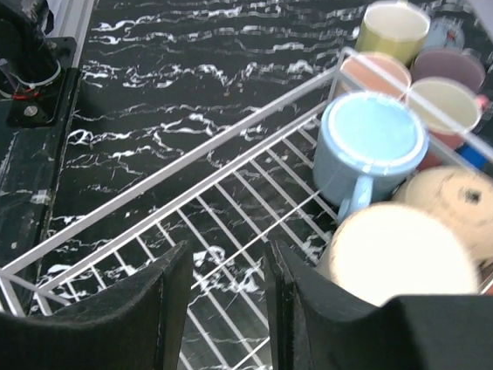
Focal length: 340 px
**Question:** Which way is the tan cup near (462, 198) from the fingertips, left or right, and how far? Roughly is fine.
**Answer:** right by 19 cm

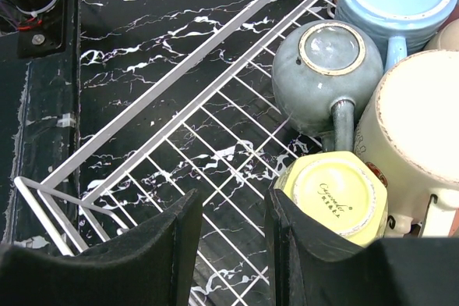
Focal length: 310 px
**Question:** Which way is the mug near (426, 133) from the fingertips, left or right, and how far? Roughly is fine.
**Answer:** right by 12 cm

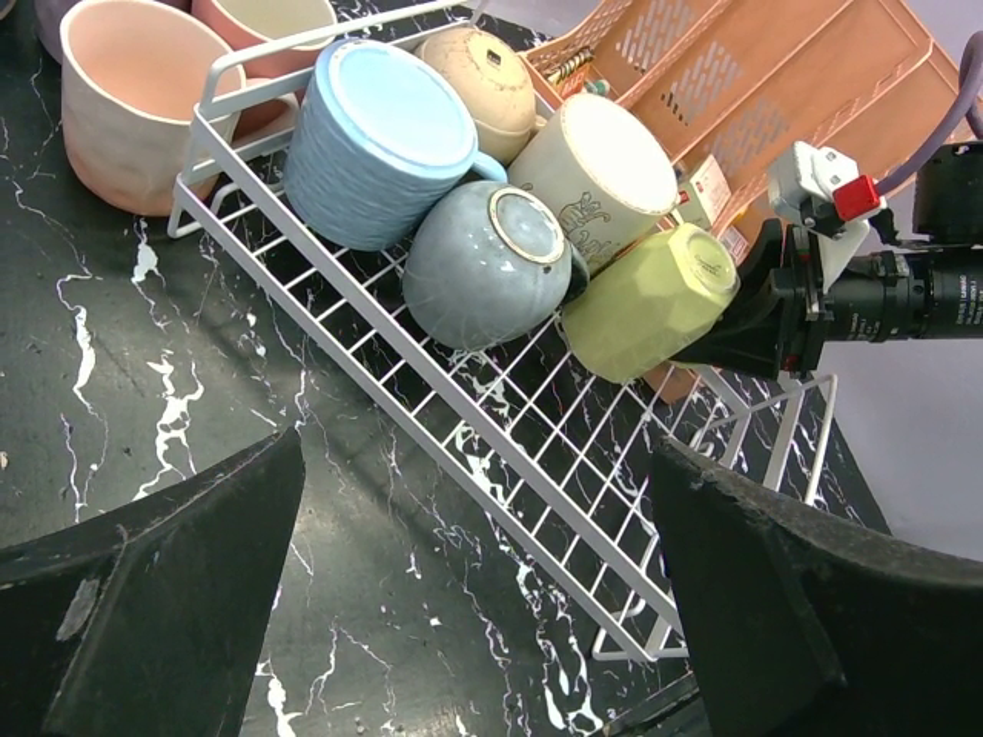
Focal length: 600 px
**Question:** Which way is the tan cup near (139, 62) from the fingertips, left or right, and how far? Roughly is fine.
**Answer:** left by 20 cm

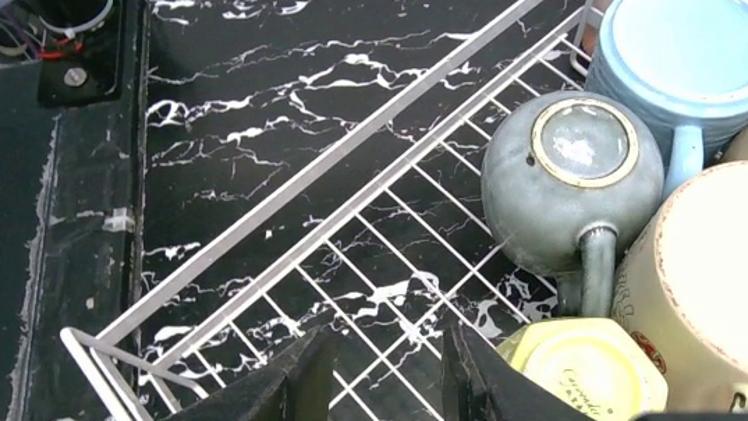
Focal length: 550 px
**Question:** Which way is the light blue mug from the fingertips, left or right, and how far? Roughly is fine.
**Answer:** right by 16 cm

